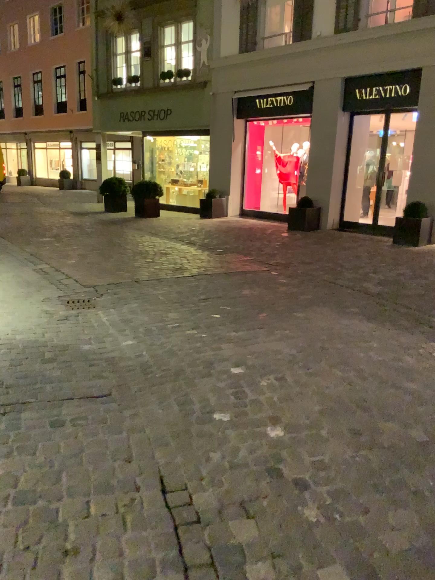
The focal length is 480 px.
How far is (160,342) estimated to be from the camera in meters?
3.57

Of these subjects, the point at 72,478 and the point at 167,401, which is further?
the point at 167,401

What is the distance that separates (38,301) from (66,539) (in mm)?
3085

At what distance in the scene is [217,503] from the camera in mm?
1902

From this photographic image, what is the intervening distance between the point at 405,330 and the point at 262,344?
1.31m

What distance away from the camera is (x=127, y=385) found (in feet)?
9.41

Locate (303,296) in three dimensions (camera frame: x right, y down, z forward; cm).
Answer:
(89, 14, 491)

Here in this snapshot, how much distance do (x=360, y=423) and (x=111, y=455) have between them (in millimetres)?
1271

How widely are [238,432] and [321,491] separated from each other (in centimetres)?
55

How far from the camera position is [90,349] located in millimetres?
3391

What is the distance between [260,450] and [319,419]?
1.46ft

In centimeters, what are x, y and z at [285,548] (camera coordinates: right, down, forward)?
(24, 93, 168)

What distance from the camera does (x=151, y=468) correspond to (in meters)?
2.10

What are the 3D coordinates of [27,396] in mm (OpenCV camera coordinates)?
(-1050, 626, 2652)

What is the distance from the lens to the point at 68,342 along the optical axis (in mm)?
3492

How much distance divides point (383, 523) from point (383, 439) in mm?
609

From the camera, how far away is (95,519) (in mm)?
1786

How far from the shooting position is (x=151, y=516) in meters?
1.82

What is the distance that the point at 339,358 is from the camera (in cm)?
335
